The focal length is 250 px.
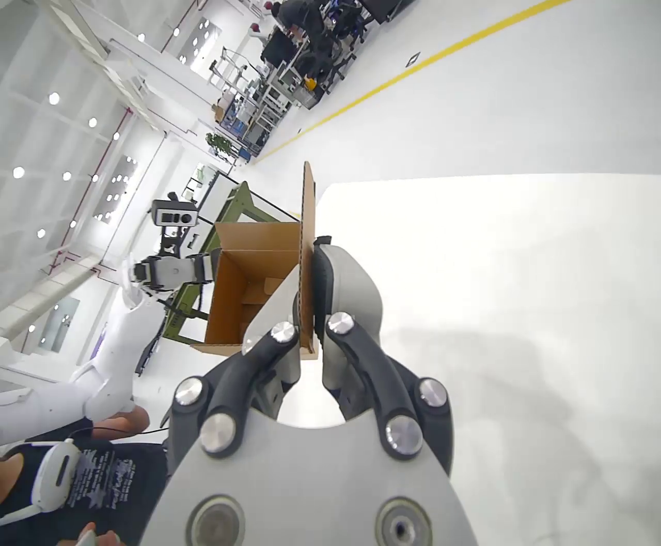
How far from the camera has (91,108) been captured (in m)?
4.025

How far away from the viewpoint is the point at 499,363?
0.222 m

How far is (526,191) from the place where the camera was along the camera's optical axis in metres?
0.265

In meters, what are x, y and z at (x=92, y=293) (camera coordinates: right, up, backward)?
(-4.545, -0.683, -4.638)

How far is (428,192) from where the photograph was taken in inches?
15.32

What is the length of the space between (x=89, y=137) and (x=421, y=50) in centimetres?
573.6

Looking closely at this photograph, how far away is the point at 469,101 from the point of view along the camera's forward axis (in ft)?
3.869

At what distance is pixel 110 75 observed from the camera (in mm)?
3646

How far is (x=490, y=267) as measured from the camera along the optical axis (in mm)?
266

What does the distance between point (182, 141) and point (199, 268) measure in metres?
5.988

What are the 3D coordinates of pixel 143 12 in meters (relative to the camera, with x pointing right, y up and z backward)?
(-3.023, 4.148, -3.721)

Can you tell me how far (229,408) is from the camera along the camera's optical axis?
6.1 cm

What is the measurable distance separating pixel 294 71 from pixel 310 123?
2.145 feet

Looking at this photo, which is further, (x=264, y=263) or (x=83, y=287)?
(x=83, y=287)

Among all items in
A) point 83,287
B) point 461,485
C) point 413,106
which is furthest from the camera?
point 83,287

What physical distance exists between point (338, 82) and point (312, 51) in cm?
43.2

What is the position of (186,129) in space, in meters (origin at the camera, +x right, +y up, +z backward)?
(-2.752, 2.616, -4.861)

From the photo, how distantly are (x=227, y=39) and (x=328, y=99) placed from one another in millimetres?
3550

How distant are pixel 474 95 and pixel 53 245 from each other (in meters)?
6.954

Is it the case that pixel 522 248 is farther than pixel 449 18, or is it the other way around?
pixel 449 18

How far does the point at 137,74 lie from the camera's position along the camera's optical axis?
3.632m

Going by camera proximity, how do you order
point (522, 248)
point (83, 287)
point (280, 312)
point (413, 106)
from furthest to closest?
point (83, 287)
point (413, 106)
point (522, 248)
point (280, 312)

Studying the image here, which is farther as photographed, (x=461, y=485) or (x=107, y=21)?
(x=107, y=21)
